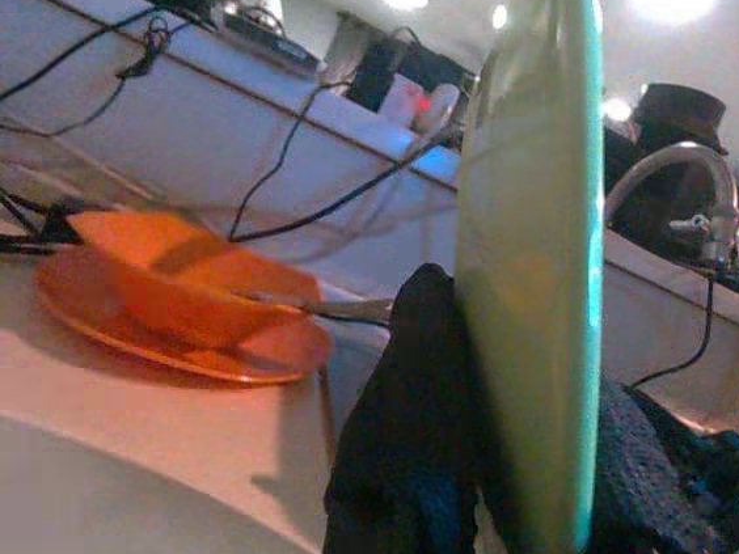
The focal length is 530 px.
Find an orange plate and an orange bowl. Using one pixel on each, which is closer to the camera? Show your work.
Orange plate: at (74, 288), depth ≈ 35.2 cm
Orange bowl: at (214, 270), depth ≈ 46.9 cm
Comparison: 35.2 < 46.9
Closer: orange plate
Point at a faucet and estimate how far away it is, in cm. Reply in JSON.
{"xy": [723, 223], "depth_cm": 46.5}
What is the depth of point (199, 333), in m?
0.368
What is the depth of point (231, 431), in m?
0.306
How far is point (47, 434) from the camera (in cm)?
23.8
